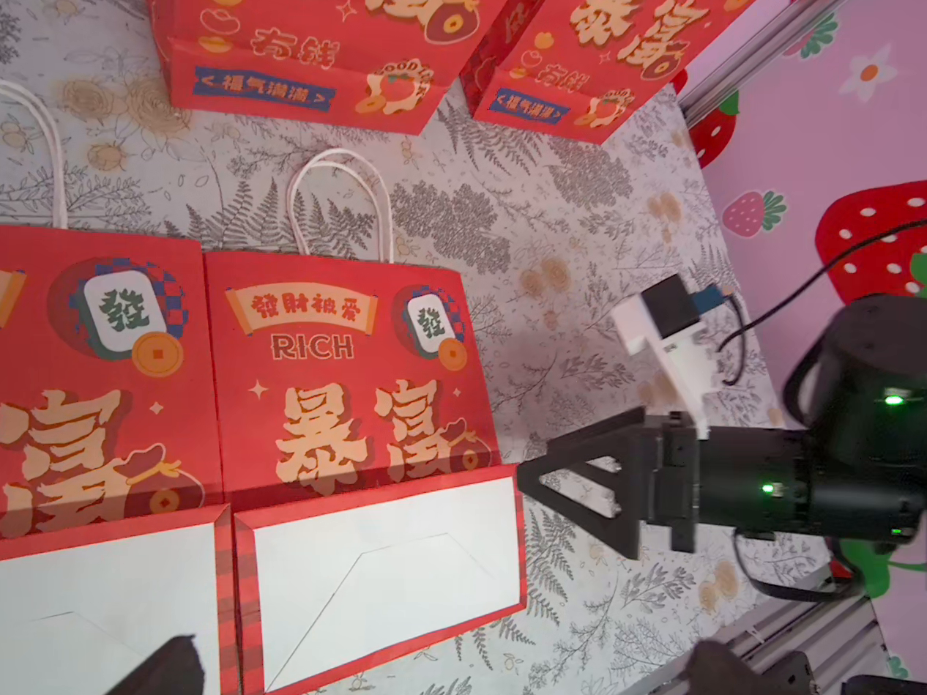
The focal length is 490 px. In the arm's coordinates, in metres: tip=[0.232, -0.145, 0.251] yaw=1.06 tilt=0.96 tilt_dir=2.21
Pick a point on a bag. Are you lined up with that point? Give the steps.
Bag: pixel (312, 21)
Where the gripper would land if lowered vertically: (258, 612)
Offset right in the image ≈ -0.027 m, ignoring height (the point only appears right of the landing spot because of the viewpoint)
Offset up in the image ≈ 0.333 m
Image right, in the arm's axes = (cos(yaw), sin(yaw)) = (cos(1.06), sin(1.06)) = (0.489, 0.872)
Image up, in the arm's axes = (-sin(yaw), cos(yaw)) = (-0.872, 0.489)
Move = offset right × image right + offset up × image up = -0.027 × (0.489, 0.872) + 0.333 × (-0.872, 0.489) = (-0.304, 0.139) m
New position = tip + move = (0.232, -0.145) + (-0.304, 0.139) = (-0.072, -0.006) m
Length of the move = √((-0.304)² + 0.139²) = 0.334 m
Lined up (within 0.02 m)? 0.334 ≥ 0.02, so no
